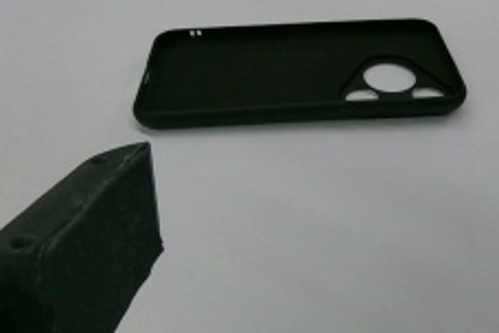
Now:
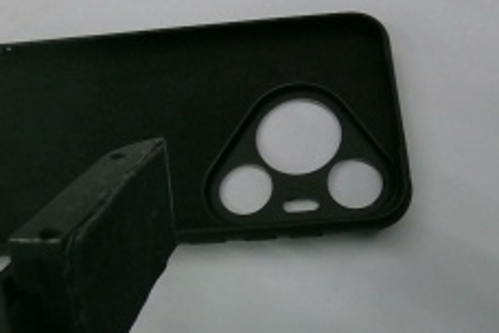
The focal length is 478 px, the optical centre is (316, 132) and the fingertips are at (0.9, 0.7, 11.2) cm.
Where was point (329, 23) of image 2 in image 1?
[402, 24]
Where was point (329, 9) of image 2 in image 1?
[401, 16]
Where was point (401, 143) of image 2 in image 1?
[456, 73]
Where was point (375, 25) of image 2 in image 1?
[430, 24]
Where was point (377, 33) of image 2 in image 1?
[432, 29]
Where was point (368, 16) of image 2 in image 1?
[426, 20]
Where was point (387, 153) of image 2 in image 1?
[446, 82]
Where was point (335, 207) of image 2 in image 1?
[418, 98]
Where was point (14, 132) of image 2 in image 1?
[208, 71]
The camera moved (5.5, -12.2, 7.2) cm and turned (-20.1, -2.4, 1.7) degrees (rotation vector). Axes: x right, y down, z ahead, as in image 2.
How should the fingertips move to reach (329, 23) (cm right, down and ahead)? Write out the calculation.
Match in image 1: (402, 24)
Lens distortion: small
Corrected for the turn = (402, 24) rotated by (20.1, 2.4, -1.7) degrees = (432, -182)
Disparity in y = -182 − 23 = -205 px
Pixels from centre = -182 − 132 = -314 px
Depth = (focal length × move down − pixels from centre × move ahead) ÷ disparity = (478 × (-12.2) − (-314) × 7.2) ÷ (-205) = (-5831.6 − (-2260.8)) ÷ (-205) = -3570.8 ÷ (-205) = 17.4 cm
Right of the camera = (x − centre x) × depth ÷ focal length = (329 − 316) × 17.4 ÷ 478 = 0.5 cm
Down from the camera = (y − centre y) × depth ÷ focal length = (23 − 132) × 17.4 ÷ 478 = -4.0 cm
Offset = (right, down, depth) − fingertips = (0.5, -4.0, 17.4) − (0.9, 0.7, 11.2) = (-0.4, -4.7, 6.2) cm
Between the fingers? no
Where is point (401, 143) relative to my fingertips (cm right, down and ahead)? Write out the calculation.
Match in image 1: (456, 73)
Lens distortion: small
Corrected for the turn = (456, 73) rotated by (20.1, 2.4, -1.7) degrees = (491, -121)
Disparity in y = -121 − 143 = -264 px
Pixels from centre = -121 − 132 = -253 px
Depth = (focal length × move down − pixels from centre × move ahead) ÷ disparity = (478 × (-12.2) − (-253) × 7.2) ÷ (-264) = (-5831.6 − (-1821.6)) ÷ (-264) = -4010 ÷ (-264) = 15.2 cm
Right of the camera = (x − centre x) × depth ÷ focal length = (401 − 316) × 15.2 ÷ 478 = 2.7 cm
Down from the camera = (y − centre y) × depth ÷ focal length = (143 − 132) × 15.2 ÷ 478 = 0.3 cm
Offset = (right, down, depth) − fingertips = (2.7, 0.3, 15.2) − (0.9, 0.7, 11.2) = (1.8, -0.4, 4.0) cm
Between the fingers? no
